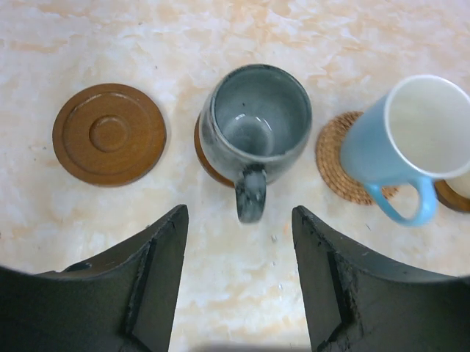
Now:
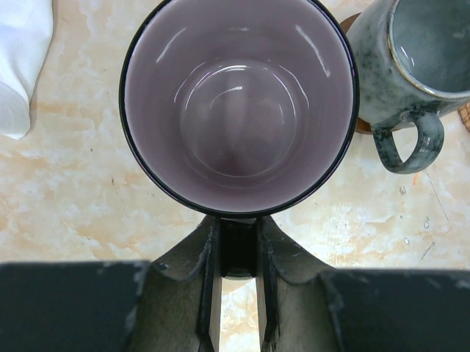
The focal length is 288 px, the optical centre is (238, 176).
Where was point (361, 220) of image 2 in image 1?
[237, 267]
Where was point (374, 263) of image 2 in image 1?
[250, 308]
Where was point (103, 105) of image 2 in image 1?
[2, 166]
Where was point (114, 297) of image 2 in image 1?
on the gripper
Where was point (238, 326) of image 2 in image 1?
out of view
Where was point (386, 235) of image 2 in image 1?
[261, 280]
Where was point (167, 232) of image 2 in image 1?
hidden
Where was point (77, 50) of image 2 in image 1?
out of view
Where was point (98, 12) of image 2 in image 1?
[7, 86]
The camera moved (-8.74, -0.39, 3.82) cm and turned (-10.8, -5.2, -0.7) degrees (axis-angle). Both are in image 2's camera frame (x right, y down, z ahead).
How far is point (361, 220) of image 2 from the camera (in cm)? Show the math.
Match in image 1: (237, 267)
Lens distortion: small
Corrected for the turn = (237, 267) rotated by (10.8, 5.2, 0.7) degrees = (262, 210)
Parallax in x = 262 - 361 = -99 px
Pixels from centre = 262 - 238 = 24 px
Depth = (focal length * move right - pixels from centre * move ahead) / parallax = (288 * (-8.74) - 24 * 3.82) / (-99) = (-2517.12 - 91.68) / (-99) = -2608.8 / (-99) = 26.4 cm
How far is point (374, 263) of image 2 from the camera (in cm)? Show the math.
Match in image 1: (250, 308)
Lens distortion: small
Corrected for the turn = (250, 308) rotated by (10.8, 5.2, 0.7) degrees = (274, 248)
Parallax in x = 274 - 374 = -100 px
Pixels from centre = 274 - 238 = 36 px
Depth = (focal length * move right - pixels from centre * move ahead) / parallax = (288 * (-8.74) - 36 * 3.82) / (-100) = (-2517.12 - 137.52) / (-100) = -2654.64 / (-100) = 26.5 cm
